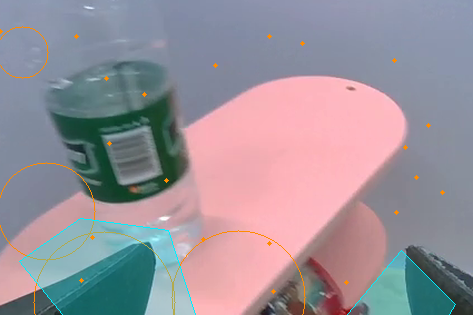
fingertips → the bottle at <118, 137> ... 5 inches.
